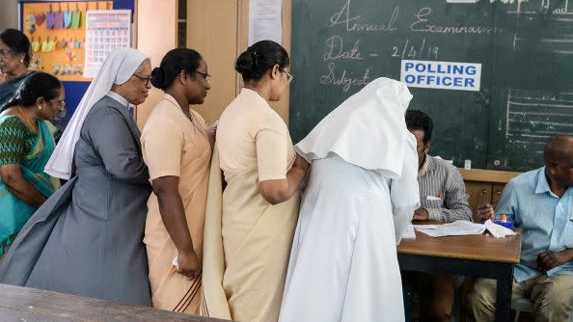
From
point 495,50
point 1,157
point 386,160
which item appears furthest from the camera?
point 495,50

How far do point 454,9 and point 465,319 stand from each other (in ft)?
6.12

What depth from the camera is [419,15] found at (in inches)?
185

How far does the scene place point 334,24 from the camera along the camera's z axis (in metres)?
4.87

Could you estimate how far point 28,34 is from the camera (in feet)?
21.3

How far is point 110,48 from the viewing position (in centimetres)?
618

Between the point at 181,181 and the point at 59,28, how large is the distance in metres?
3.95

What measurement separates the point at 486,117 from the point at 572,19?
0.72 metres

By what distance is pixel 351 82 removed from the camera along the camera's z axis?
16.0 ft

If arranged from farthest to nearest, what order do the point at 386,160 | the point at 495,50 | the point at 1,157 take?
the point at 495,50, the point at 1,157, the point at 386,160

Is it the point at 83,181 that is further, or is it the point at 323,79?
the point at 323,79

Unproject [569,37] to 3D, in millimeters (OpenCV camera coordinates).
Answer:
(1617, -708, 4451)

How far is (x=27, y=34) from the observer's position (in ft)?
21.2

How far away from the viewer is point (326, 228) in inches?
107

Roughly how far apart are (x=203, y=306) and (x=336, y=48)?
98.1 inches

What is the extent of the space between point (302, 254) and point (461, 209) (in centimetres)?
150

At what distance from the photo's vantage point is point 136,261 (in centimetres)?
298

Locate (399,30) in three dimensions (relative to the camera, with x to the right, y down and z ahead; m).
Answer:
(0.70, -0.81, 4.74)

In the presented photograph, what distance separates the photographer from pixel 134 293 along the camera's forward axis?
295 cm

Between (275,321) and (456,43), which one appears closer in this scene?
(275,321)

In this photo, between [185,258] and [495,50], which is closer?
[185,258]

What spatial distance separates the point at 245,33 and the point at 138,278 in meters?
2.47

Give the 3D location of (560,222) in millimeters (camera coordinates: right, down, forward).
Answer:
(1337, 300, 3770)
